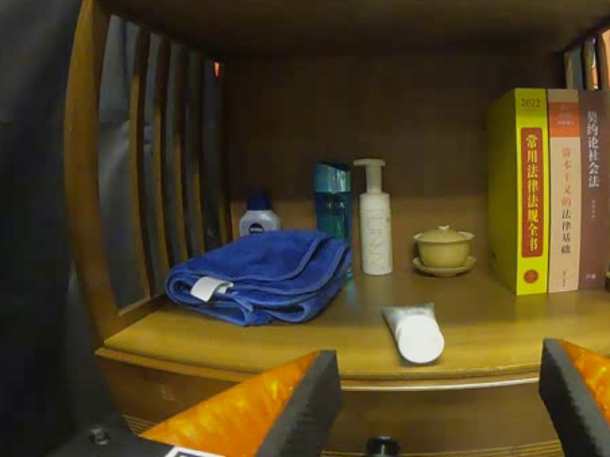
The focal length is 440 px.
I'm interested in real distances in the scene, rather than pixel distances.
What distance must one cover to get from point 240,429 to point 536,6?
0.474 m

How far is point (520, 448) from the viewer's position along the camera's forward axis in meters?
0.295

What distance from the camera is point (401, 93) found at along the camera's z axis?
604 mm

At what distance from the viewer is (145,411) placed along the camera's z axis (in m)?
0.369

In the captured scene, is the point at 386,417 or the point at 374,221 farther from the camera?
the point at 374,221

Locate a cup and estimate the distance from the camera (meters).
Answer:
(443,248), 0.569 meters

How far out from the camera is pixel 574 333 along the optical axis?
329 millimetres

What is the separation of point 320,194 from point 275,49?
0.809 ft

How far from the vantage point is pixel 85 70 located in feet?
1.117

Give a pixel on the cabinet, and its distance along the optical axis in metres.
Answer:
(386,8), 0.399 metres

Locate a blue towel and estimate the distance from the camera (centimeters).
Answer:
[259, 275], 44.9 centimeters

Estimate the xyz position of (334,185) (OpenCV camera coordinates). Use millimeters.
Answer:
(40, -69, 604)

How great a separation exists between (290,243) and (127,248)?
1.961 ft

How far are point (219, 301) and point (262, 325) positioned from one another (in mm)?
53

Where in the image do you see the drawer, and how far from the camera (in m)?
[424,434], 0.310 m

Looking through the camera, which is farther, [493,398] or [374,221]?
[374,221]

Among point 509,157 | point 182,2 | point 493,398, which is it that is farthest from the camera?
point 509,157

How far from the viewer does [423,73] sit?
589mm

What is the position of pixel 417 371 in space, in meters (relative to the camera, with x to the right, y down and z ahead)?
(0.079, 0.129, 0.313)

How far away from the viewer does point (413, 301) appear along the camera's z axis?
18.98 inches

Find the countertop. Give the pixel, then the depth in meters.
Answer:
[505, 334], 0.356 meters

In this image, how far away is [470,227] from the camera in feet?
2.043

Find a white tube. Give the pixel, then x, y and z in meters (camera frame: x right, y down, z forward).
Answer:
[413,332], at (0.080, 0.095, 0.328)
